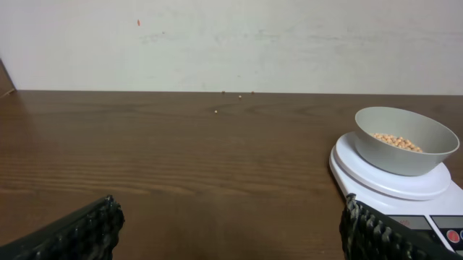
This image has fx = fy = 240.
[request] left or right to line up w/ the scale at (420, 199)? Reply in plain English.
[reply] Relative to the end effector, the scale at (420, 199) falls on the right.
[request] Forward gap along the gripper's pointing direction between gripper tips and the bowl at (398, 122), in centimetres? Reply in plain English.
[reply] To be level with the bowl at (398, 122), the gripper must still advance 25.4 cm.
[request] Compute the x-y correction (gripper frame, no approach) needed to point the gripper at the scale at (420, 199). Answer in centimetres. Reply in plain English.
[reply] Aligning the claw with the scale at (420, 199) in the end effector's frame takes 22.3 cm right and 12.3 cm down.
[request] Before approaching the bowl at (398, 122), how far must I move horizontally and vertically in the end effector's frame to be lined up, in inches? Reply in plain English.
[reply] The in-plane displacement from the gripper axis to the bowl at (398, 122) amounts to 9.9 in right and 2.9 in down.
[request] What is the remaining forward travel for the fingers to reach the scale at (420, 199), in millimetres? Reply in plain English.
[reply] The approach-axis offset between the TCP and the scale at (420, 199) is 141 mm.
